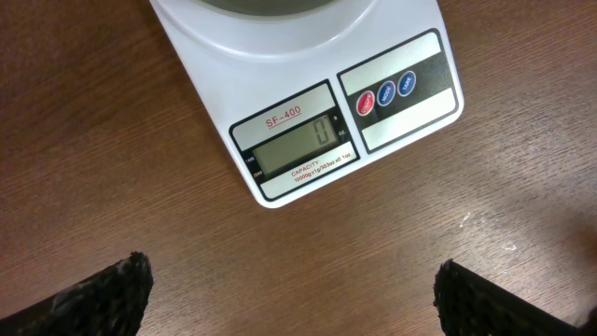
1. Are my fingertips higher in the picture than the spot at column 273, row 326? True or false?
True.
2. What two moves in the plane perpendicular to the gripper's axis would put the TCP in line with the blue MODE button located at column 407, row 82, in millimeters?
Right by 68 mm, up by 37 mm.
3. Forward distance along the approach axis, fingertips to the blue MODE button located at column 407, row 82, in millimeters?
Around 123 mm.
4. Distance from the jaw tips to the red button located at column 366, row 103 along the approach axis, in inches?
Around 4.6 in.
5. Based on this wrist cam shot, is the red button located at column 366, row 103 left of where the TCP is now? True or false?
False.
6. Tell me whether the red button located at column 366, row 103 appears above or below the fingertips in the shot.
Above.
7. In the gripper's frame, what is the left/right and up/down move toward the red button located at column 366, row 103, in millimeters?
Right by 43 mm, up by 26 mm.
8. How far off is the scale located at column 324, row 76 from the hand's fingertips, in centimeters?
Around 12.5 cm.
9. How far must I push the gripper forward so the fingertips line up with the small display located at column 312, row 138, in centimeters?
Around 10.9 cm.
